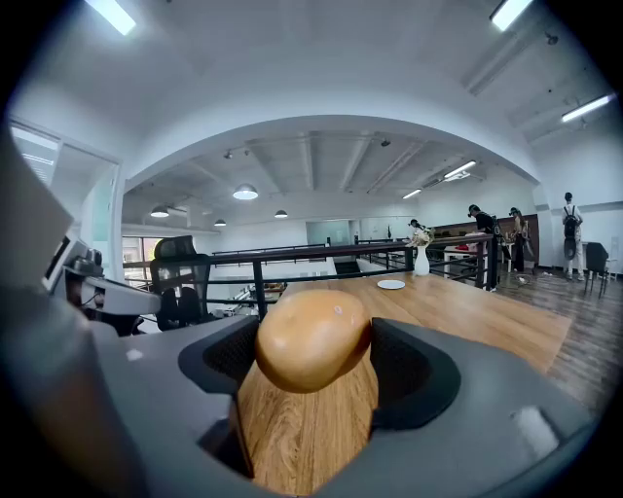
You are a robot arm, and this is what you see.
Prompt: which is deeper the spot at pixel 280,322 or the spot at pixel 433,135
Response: The spot at pixel 433,135

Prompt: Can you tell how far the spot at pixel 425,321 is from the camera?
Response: 38.2 cm

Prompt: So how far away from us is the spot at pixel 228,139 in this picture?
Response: 118.3 cm

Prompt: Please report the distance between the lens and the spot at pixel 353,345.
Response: 7.0 cm

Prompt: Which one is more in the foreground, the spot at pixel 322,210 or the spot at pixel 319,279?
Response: The spot at pixel 319,279

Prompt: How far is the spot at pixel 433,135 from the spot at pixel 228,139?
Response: 220.8 cm

